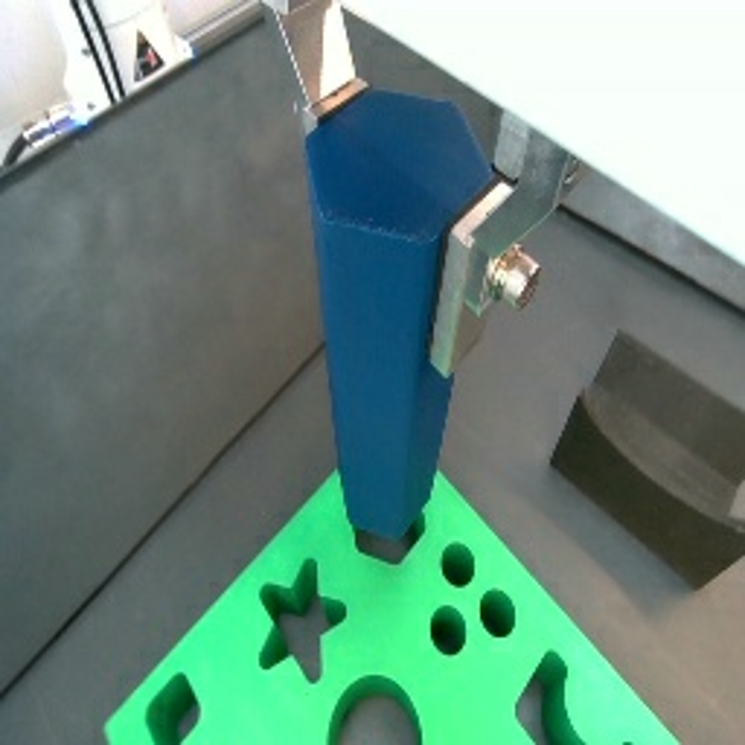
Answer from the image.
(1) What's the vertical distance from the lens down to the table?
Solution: 340 mm
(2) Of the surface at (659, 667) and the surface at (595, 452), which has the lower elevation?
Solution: the surface at (659, 667)
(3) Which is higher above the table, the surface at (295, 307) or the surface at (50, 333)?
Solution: the surface at (50, 333)
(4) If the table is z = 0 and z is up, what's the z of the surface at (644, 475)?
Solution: 55 mm
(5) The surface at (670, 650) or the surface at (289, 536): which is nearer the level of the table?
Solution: the surface at (670, 650)
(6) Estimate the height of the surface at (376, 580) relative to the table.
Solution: 49 mm
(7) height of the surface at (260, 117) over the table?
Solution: 129 mm
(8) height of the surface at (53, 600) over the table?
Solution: 17 mm
